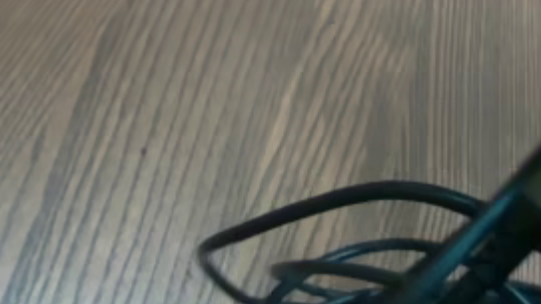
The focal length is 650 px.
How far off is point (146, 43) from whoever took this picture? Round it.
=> 16 inches
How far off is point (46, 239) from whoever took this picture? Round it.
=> 12 inches
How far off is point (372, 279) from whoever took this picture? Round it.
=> 13 inches
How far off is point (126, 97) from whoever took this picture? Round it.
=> 15 inches
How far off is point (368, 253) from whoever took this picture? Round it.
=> 13 inches
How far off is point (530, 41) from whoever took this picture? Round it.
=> 18 inches
